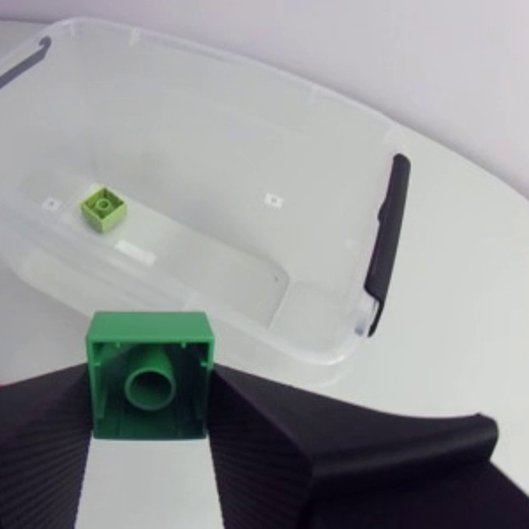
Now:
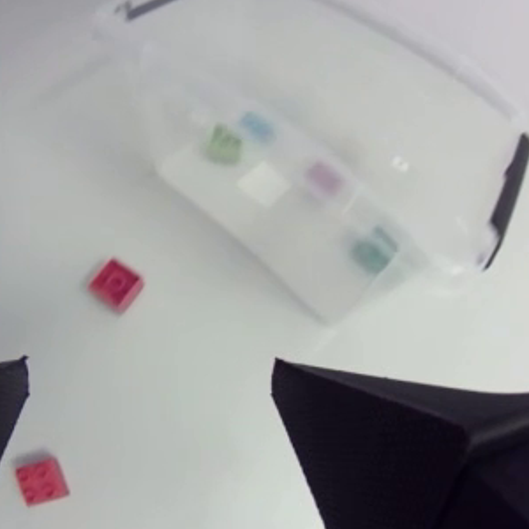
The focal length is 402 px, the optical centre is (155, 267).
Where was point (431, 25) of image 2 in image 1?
[288, 43]
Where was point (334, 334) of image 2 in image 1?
hidden
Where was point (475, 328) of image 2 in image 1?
[387, 353]
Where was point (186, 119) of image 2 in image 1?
[21, 225]
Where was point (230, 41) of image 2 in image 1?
[66, 119]
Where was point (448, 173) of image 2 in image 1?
[328, 197]
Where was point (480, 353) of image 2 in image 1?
[399, 376]
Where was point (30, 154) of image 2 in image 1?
out of view
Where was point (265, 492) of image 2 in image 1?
out of view
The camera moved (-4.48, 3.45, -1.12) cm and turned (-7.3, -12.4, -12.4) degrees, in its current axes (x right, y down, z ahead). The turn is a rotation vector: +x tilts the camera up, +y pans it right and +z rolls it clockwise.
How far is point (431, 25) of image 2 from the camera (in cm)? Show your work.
Match in image 1: (288, 43)
Lens distortion: too large to triangulate
Estimated depth: about 41.6 cm
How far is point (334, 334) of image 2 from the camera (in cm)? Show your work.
Match in image 1: hidden, so can't triangulate
Estimated depth: about 30.9 cm
